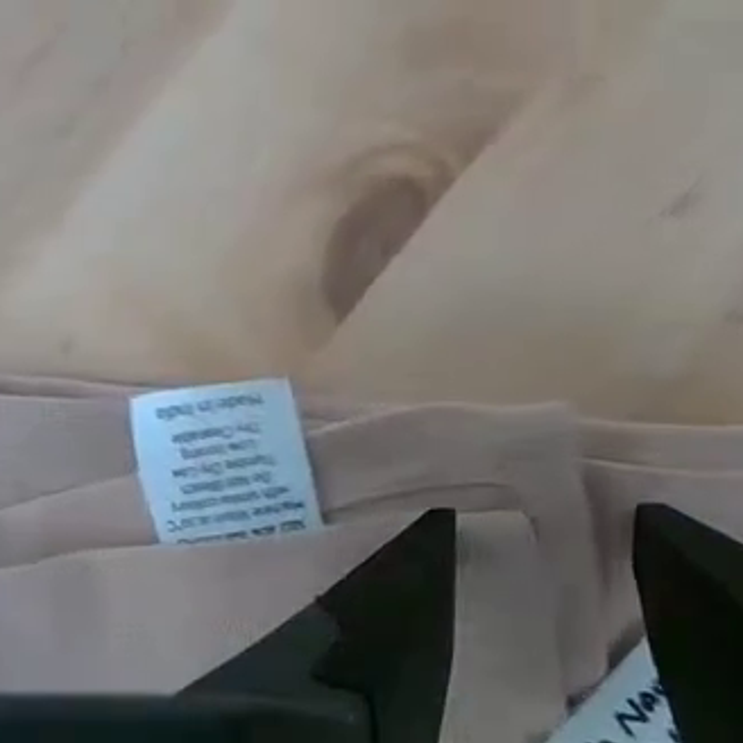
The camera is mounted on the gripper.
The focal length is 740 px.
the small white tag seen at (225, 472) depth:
11.7 centimetres
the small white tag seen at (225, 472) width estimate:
2.7 centimetres
